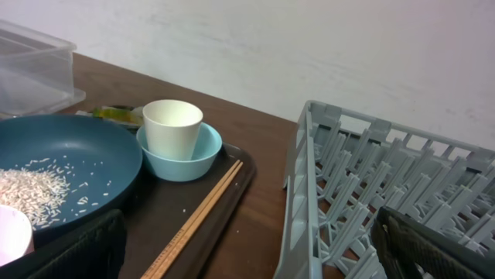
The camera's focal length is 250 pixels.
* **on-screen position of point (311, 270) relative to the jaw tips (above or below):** below
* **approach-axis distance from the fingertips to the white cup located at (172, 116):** 257 millimeters
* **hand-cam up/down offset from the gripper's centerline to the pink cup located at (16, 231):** down 48 millimeters
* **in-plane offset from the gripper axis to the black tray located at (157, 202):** left 109 millimeters and down 128 millimeters
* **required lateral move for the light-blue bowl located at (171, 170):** left
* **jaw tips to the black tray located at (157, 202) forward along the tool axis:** 175 millimeters
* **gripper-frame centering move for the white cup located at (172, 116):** left 102 millimeters and down 46 millimeters
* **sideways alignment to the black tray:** left 109 millimeters
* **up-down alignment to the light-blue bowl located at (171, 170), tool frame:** down 103 millimeters
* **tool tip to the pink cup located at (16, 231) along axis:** 46 millimeters
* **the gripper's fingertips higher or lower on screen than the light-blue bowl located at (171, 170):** lower
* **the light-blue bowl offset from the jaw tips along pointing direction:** 210 millimeters
